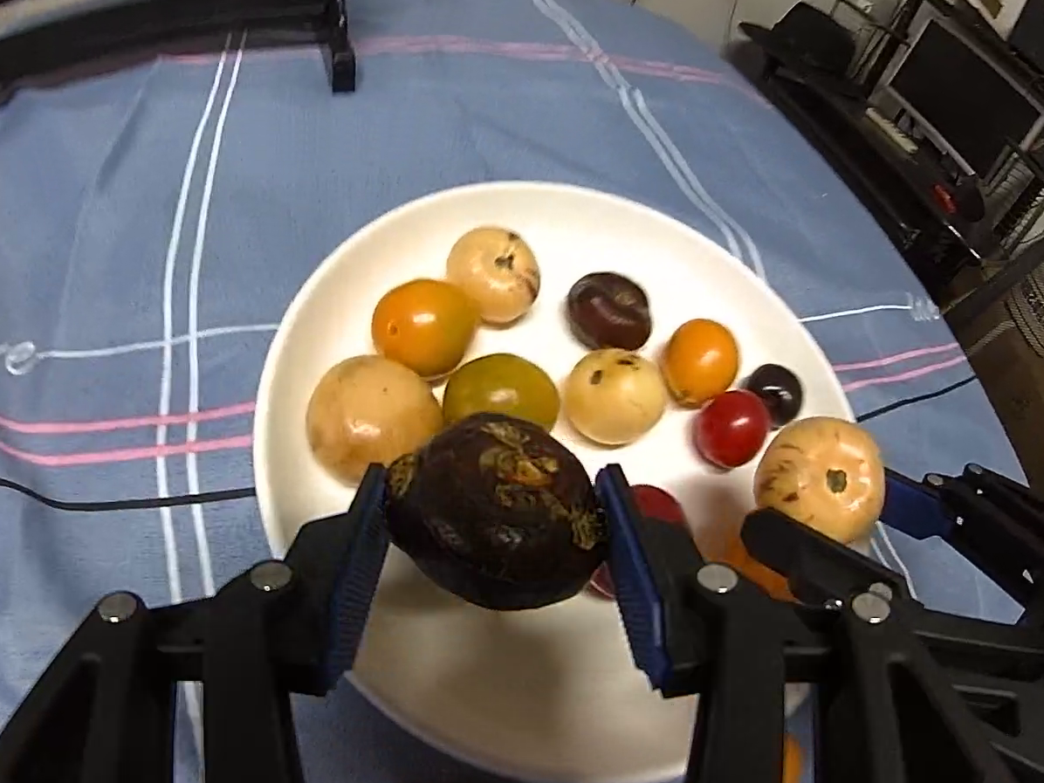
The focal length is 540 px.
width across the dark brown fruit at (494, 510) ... 4.0 cm
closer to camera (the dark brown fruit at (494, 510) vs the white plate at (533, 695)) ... The dark brown fruit
